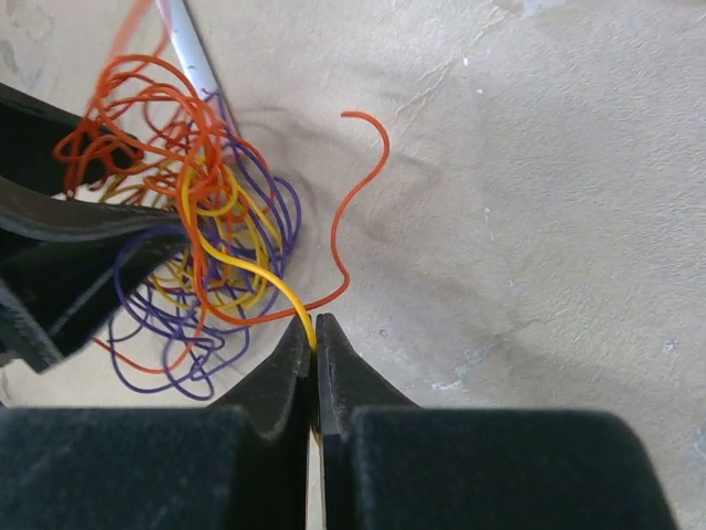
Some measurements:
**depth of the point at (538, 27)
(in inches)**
I'd estimate 6.2 in.

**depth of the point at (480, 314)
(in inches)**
I'd estimate 6.8 in.

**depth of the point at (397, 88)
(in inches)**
I'd estimate 7.2 in.

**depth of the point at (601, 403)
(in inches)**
I'd estimate 6.1 in.

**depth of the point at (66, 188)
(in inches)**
I'd estimate 7.7 in.

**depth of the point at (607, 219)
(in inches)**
I'd estimate 6.0 in.

